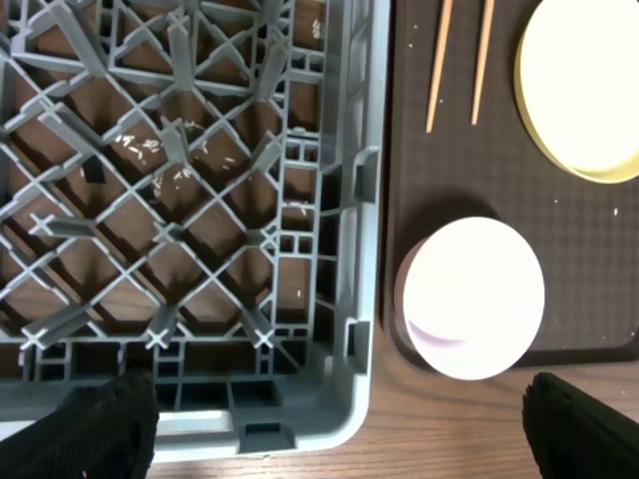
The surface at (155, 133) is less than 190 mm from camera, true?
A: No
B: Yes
A
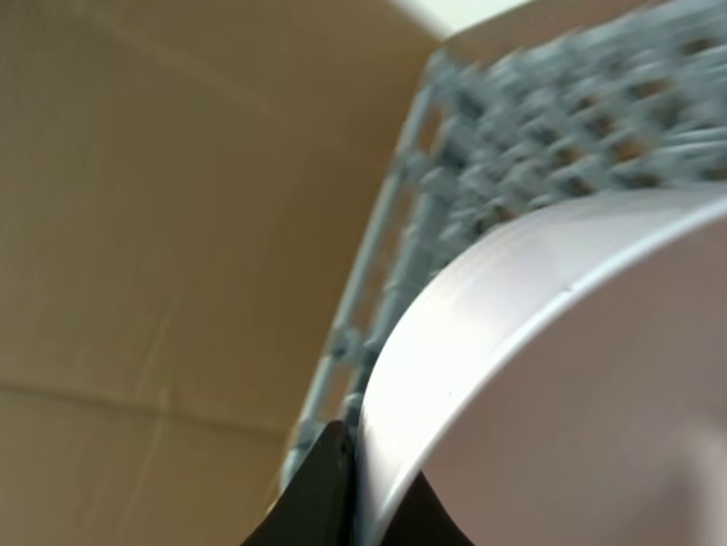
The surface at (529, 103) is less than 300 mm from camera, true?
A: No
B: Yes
A
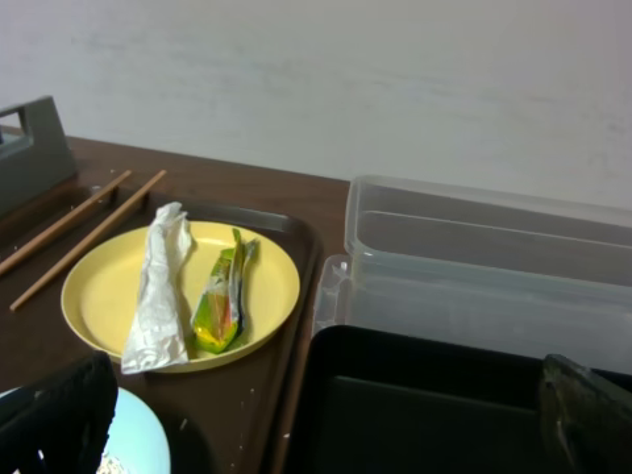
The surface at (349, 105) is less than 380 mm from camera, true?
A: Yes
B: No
B
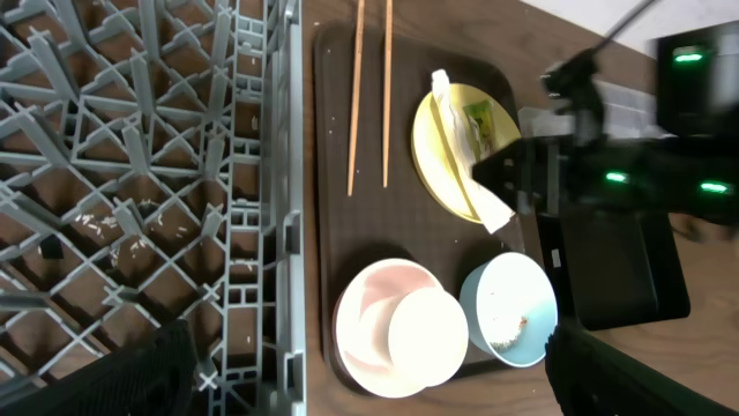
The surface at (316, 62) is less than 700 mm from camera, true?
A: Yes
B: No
A
